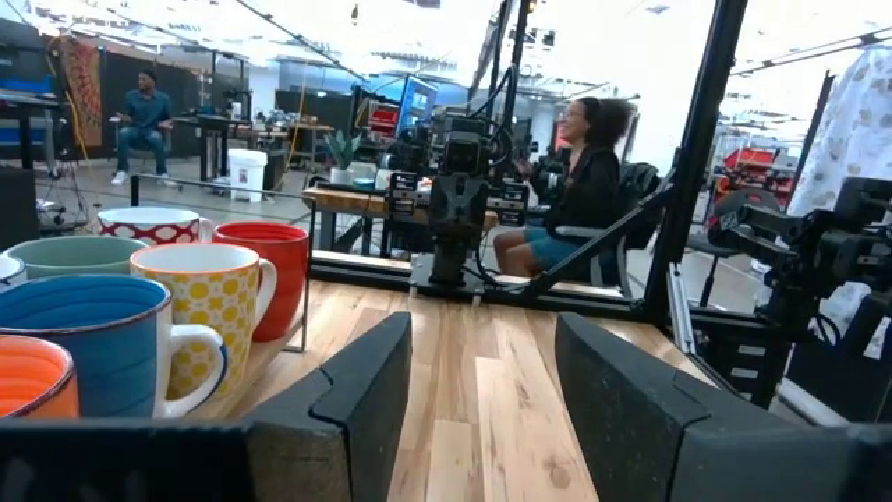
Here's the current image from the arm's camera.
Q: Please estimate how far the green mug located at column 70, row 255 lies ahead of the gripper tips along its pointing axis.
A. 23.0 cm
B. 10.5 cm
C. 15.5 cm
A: A
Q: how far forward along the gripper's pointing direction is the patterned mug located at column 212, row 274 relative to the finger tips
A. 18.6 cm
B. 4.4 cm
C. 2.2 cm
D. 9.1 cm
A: A
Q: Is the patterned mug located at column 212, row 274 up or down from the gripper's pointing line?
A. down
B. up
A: A
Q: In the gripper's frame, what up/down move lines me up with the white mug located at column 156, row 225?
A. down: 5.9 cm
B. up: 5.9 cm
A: A
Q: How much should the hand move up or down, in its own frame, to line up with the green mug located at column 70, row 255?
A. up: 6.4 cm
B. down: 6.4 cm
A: B
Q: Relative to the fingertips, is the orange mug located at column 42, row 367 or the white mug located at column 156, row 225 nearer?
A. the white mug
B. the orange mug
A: B
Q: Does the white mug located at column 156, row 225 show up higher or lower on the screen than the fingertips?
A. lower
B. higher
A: B
